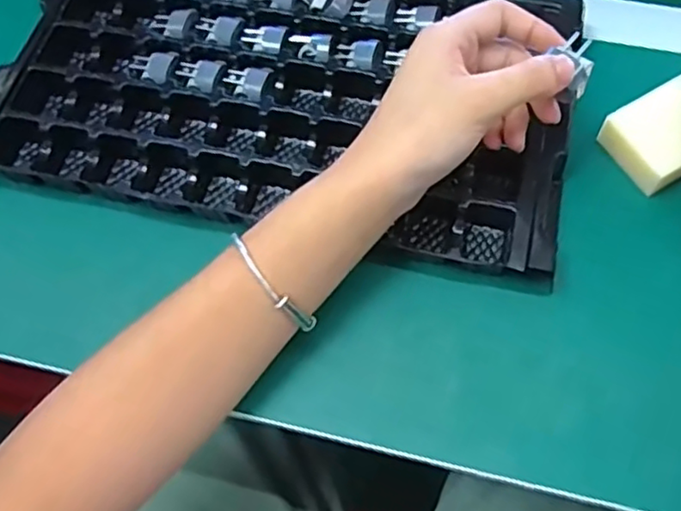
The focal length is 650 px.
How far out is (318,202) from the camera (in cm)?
31.3

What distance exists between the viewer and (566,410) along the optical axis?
0.345 meters

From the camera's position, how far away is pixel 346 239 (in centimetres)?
31.8

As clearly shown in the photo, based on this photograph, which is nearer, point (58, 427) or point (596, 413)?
point (58, 427)

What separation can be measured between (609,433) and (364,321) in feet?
0.474

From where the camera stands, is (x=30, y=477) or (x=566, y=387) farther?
(x=566, y=387)

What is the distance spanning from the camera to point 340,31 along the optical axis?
1.388 ft

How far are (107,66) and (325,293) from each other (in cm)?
23.1

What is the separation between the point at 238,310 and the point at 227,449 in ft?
0.798

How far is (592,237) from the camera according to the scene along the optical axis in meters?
0.379

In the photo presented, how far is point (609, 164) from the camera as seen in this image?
395 millimetres

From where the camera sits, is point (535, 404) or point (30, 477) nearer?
point (30, 477)

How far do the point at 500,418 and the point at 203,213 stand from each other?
0.208 metres

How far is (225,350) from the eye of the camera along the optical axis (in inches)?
12.58

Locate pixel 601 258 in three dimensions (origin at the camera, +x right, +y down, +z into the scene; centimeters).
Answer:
(15.4, 0.2, 37.4)

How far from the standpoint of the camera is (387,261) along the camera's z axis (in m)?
0.380

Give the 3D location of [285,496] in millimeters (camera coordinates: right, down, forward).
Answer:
(-42, 191, 537)

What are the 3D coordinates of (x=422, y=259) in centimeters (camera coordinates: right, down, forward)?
(4.8, 0.2, 37.4)

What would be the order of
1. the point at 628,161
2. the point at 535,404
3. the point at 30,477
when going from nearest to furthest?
1. the point at 30,477
2. the point at 535,404
3. the point at 628,161

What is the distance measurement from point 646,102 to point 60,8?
1.275ft

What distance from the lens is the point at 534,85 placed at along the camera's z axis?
0.306m

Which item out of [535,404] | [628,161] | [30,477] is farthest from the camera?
[628,161]

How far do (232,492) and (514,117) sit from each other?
0.352m
